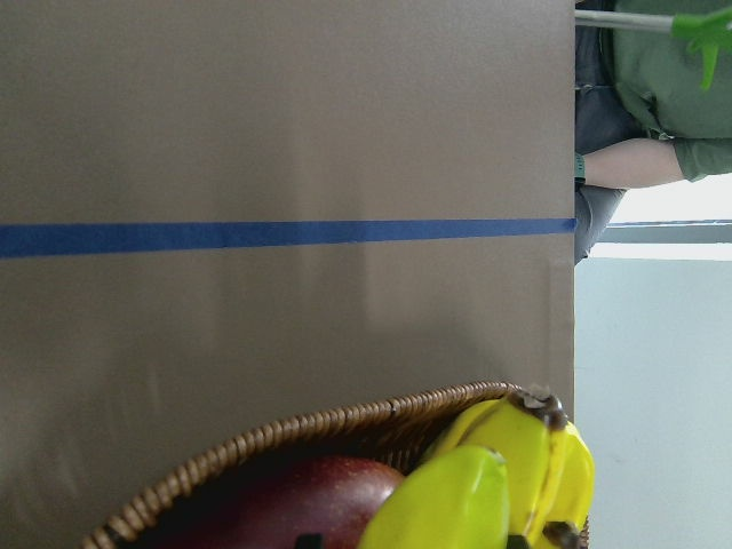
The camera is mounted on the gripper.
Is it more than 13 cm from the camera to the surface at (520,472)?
Yes
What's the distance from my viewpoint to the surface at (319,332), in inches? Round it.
Approximately 9 in
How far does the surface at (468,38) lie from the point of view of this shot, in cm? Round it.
Approximately 29 cm
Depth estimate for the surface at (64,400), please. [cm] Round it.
Approximately 17 cm
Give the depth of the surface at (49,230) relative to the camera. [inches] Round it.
Approximately 7 in
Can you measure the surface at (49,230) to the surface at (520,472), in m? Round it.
Approximately 0.17 m
